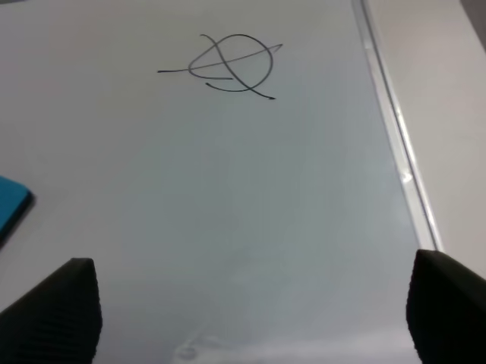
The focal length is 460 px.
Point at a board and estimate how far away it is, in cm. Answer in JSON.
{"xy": [266, 227], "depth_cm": 40.6}
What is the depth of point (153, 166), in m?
0.462
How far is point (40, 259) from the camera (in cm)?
41.9
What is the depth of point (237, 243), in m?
0.401
